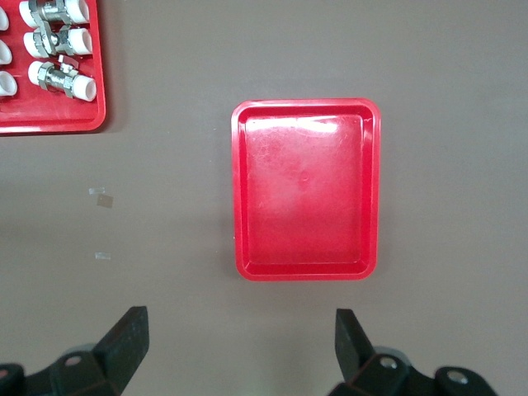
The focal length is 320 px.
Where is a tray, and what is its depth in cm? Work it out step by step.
Location: (307, 153)
Edges: (306, 100), (306, 280)
Apparent size = 280 - 100 = 180 px
Actual size ≈ 32.9 cm
Distance from the camera = focal length * actual size / apparent size = 320 * 32.9 / 180 = 58.5 cm
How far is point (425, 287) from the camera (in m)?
0.628
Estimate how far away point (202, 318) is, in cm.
65.1
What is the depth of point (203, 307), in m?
0.647
